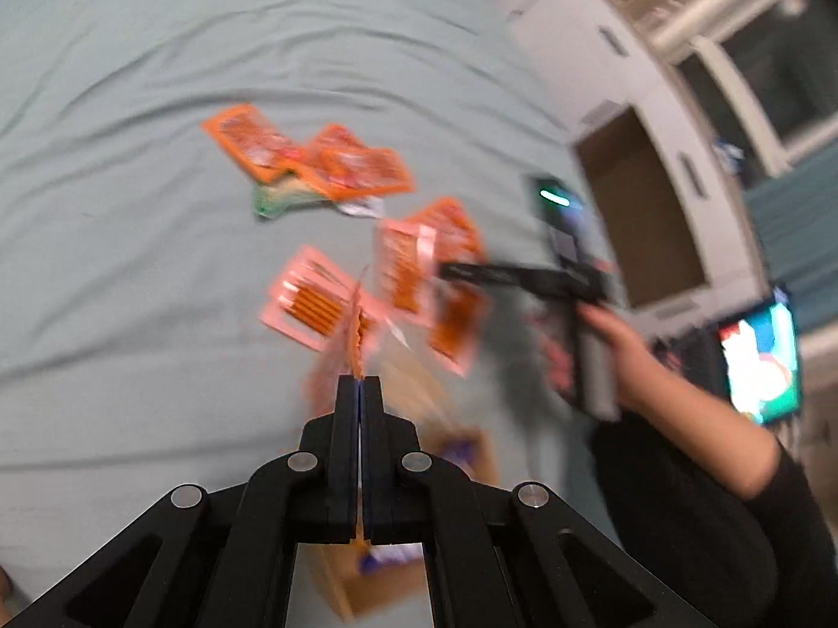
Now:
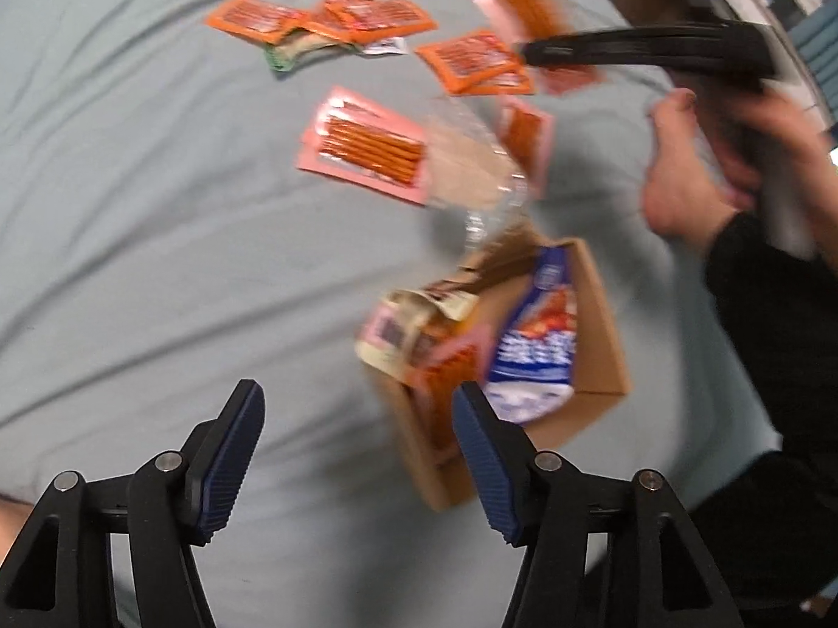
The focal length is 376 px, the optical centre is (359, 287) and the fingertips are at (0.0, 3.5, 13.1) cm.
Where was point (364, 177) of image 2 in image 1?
[316, 342]
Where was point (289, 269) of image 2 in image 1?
[238, 415]
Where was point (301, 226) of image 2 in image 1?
[255, 377]
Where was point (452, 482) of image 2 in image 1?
[353, 595]
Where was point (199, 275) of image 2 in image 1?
[159, 400]
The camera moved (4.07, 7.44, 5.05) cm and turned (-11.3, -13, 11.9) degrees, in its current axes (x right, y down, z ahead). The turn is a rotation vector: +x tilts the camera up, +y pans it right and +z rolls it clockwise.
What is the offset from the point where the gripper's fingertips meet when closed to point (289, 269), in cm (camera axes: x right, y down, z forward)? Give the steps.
Same point in image 1: (238, 415)
Lens distortion: too large to triangulate
Depth ≈ 28.6 cm
Right of the camera = (x − centre x) × depth / focal length = (289 − 359) × 28.6 / 376 = -5.3 cm
Down from the camera = (y − centre y) × depth / focal length = (269 − 287) × 28.6 / 376 = -1.4 cm
From the fingertips = (right, down, depth) − fingertips = (-5.3, -1.4, 28.6) − (0.0, 3.5, 13.1) = (-5.3, -4.9, 15.5) cm
If I closed now, would that point be between the fingertips? no
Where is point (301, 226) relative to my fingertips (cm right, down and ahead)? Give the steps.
Same point in image 1: (255, 377)
Lens distortion: too large to triangulate
Depth ≈ 29.3 cm
Right of the camera = (x − centre x) × depth / focal length = (301 − 359) × 29.3 / 376 = -4.5 cm
Down from the camera = (y − centre y) × depth / focal length = (226 − 287) × 29.3 / 376 = -4.8 cm
From the fingertips = (right, down, depth) − fingertips = (-4.5, -4.8, 29.3) − (0.0, 3.5, 13.1) = (-4.5, -8.3, 16.2) cm
If I closed now, would that point be between the fingertips? no
